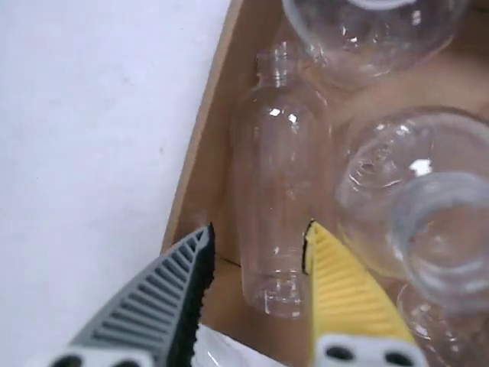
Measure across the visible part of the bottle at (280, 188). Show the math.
True span ~ 14.0 cm
Edges: (280, 43), (280, 316)
Span in pixels = 316 - 43 = 273 px
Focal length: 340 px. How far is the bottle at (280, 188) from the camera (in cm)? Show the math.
Depth = focal length * true span / span in pixels = 340 * 14.0 / 273 = 17.4 cm
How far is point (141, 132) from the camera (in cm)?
20.8
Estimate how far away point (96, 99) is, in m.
0.21
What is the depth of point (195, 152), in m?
0.14
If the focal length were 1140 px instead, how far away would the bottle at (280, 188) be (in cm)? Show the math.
Depth = focal length * true span / span in pixels = 1140 * 14.0 / 273 = 58.5 cm
